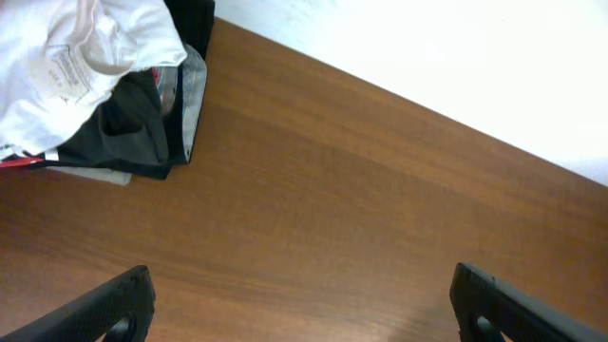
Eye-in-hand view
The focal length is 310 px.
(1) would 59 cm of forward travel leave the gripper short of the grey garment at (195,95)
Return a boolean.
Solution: False
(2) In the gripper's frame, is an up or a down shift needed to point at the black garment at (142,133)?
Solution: Down.
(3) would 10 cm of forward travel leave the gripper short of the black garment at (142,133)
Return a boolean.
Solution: True
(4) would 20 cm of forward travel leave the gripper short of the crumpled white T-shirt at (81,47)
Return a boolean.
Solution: True
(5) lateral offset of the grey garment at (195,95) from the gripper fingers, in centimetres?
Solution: Left by 16.1 cm.
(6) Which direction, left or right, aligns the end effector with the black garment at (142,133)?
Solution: Left.
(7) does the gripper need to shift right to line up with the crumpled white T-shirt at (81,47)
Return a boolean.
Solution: False
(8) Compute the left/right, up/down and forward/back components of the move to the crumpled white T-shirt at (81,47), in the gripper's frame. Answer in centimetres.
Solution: Left by 22.9 cm; up by 4.9 cm; forward by 26.4 cm.
